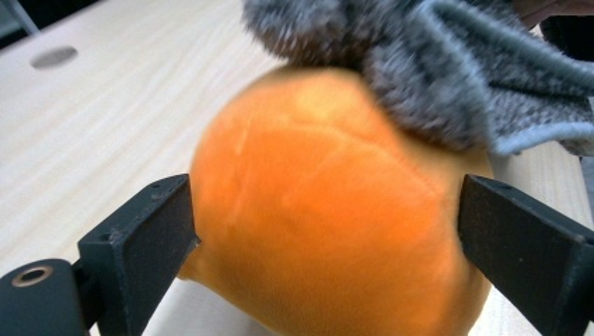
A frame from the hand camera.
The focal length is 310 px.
Depth comparison of pixel [115, 179] and pixel [35, 137]: the farther is pixel [35, 137].
Of pixel [45, 73] and pixel [135, 314], the camera is farther from pixel [45, 73].
A string stretched from pixel [45, 73] to pixel [370, 161] would measure 0.402 m.
The vector from pixel [115, 179] to pixel [35, 137] has a length of 0.107 m.
